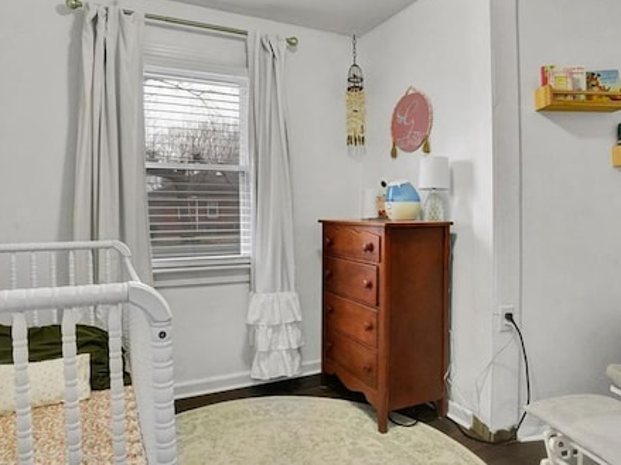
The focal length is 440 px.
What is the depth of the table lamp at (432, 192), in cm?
229.9
